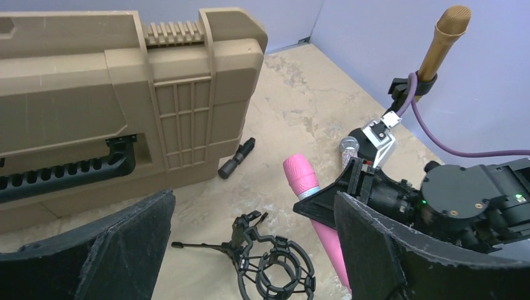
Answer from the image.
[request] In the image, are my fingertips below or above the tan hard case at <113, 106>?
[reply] Below.
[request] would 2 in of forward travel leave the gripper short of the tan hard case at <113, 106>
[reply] Yes.
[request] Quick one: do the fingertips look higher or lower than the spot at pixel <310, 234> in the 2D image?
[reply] Higher.
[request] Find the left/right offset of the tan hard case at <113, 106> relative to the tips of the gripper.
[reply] Left: 13.2 cm.
